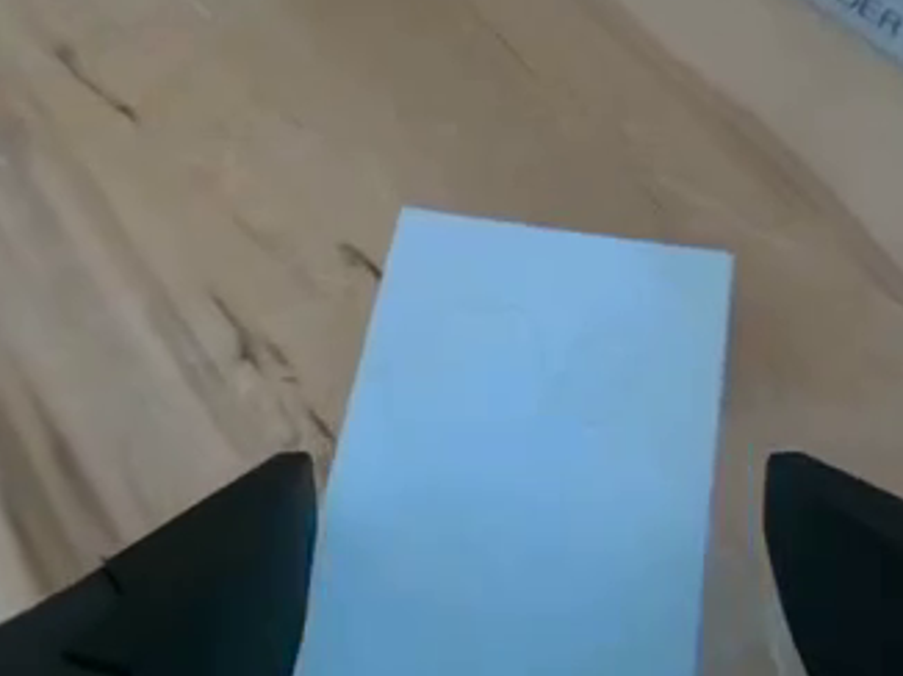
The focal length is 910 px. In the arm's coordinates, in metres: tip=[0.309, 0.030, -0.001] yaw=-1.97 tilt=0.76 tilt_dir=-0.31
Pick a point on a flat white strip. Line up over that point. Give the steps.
Flat white strip: at (538, 455)
Going straight down, the gripper lands at: (560, 499)
Gap right in the image ~ -0.002 m
Gap up in the image ~ 0.005 m
Image right, in the arm's axes = (cos(yaw), sin(yaw)) = (cos(-1.97), sin(-1.97)) = (-0.389, -0.921)
Image up, in the arm's axes = (-sin(yaw), cos(yaw)) = (0.921, -0.389)
Move = gap right * image right + gap up * image up = -0.002 * (-0.389, -0.921) + 0.005 * (0.921, -0.389) = (0.005, 0.000) m
Target = tip + move = (0.309, 0.030) + (0.005, 0.000) = (0.314, 0.030) m
Distance to move = sqrt(0.005**2 + 0.000**2) = 0.005 m
Lined up to begin with (within 0.02 m)? 0.005 < 0.02, so yes
